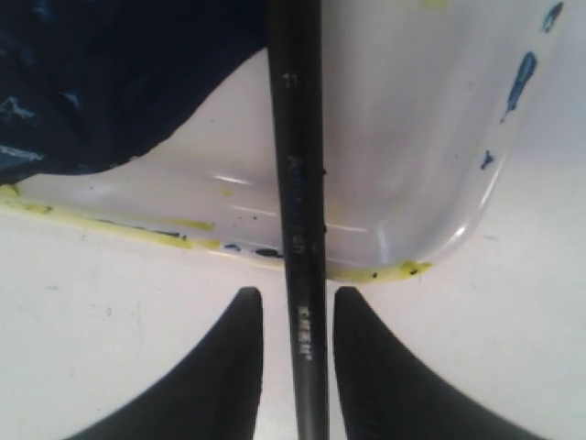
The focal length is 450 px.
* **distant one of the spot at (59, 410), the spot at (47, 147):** spot at (59, 410)
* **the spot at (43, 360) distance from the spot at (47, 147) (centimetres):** 8
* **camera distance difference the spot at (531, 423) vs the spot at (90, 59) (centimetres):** 4
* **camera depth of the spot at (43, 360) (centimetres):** 16
